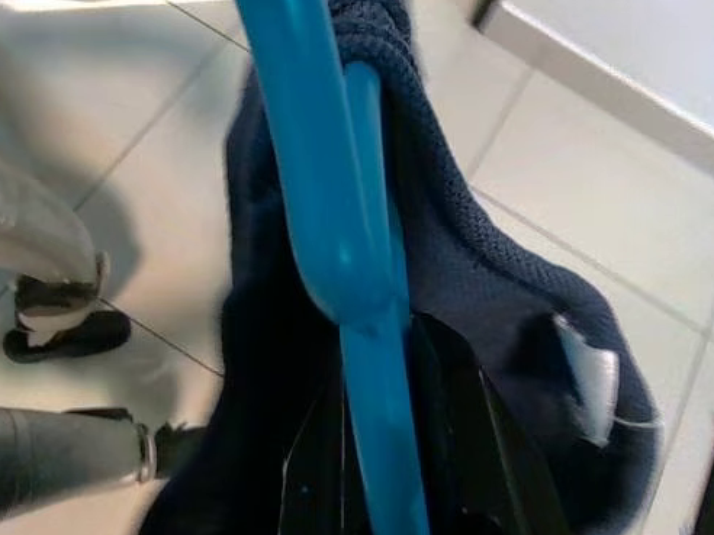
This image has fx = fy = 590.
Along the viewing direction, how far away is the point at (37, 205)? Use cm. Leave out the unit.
47.5
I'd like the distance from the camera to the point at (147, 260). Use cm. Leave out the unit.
92.2
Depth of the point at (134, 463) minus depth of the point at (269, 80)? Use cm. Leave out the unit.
51.6
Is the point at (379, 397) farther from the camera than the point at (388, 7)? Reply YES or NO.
NO
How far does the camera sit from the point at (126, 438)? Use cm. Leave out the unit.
56.0
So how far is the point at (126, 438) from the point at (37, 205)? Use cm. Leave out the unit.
23.6
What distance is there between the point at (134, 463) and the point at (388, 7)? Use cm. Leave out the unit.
58.4
